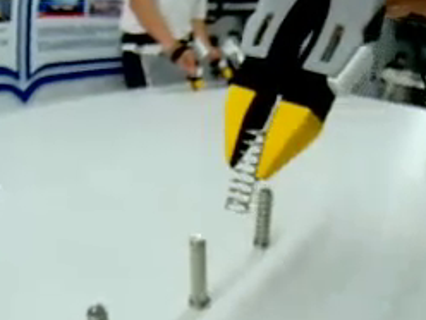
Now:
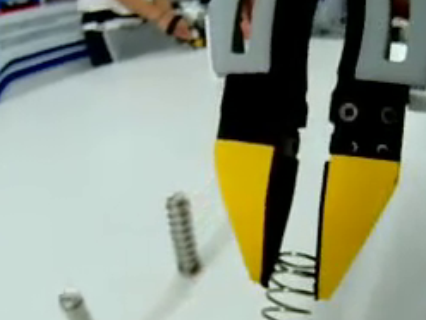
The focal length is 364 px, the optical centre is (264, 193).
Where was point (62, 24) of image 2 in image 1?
[102, 39]
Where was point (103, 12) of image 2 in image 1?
[143, 36]
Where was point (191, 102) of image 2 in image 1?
[219, 142]
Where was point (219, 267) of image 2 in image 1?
[224, 301]
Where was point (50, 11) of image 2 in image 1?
[92, 23]
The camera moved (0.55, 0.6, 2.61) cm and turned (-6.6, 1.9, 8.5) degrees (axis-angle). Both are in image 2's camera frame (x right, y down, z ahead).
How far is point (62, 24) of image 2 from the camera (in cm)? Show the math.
Match in image 1: (102, 39)
Lens distortion: too large to triangulate
Estimated depth ≈ 203.8 cm
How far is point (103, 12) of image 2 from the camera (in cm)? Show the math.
Match in image 1: (143, 36)
Lens distortion: too large to triangulate
Estimated depth ≈ 127.0 cm
